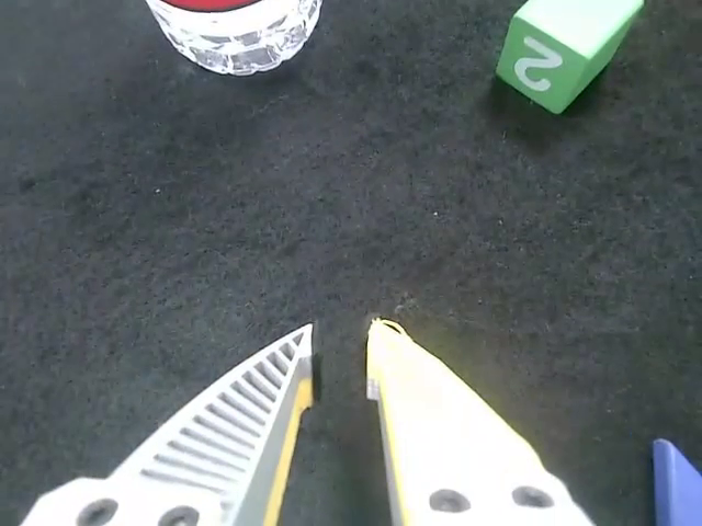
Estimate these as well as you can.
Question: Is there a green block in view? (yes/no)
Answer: Yes

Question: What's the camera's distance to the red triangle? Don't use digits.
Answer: Not in view

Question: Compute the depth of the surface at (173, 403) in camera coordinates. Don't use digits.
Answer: Six inches

